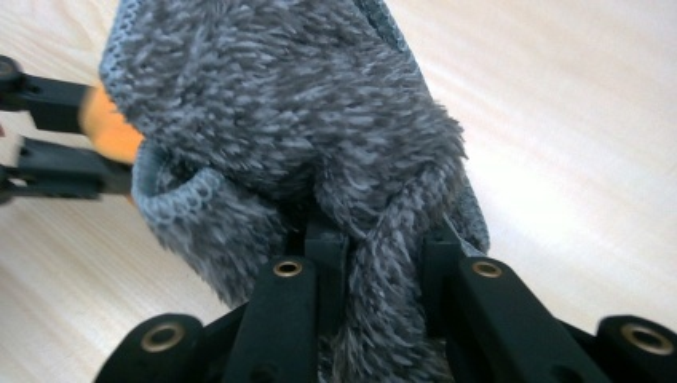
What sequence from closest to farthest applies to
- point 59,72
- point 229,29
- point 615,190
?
point 229,29 → point 615,190 → point 59,72

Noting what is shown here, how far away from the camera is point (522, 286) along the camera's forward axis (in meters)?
0.066

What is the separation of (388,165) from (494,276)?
32 mm

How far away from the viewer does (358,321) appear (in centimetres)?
7.7

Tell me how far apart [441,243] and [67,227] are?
0.726 ft

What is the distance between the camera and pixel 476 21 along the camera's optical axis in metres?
0.251

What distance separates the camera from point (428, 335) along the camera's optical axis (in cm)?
7.8

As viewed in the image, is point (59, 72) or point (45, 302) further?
point (59, 72)

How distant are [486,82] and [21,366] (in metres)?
0.317

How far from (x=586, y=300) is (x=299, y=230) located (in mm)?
188

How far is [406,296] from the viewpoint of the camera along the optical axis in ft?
0.251

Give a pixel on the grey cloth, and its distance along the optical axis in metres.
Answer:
(320, 130), 0.075 metres

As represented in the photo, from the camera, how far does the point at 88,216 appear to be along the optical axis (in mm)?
205

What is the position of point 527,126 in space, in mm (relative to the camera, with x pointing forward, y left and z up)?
(225, -124, 42)

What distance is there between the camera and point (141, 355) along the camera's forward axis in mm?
53

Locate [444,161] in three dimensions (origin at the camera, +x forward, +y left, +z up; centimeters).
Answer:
(8.1, -2.5, 0.7)

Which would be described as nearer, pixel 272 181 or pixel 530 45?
pixel 272 181

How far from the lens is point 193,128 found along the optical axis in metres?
0.075
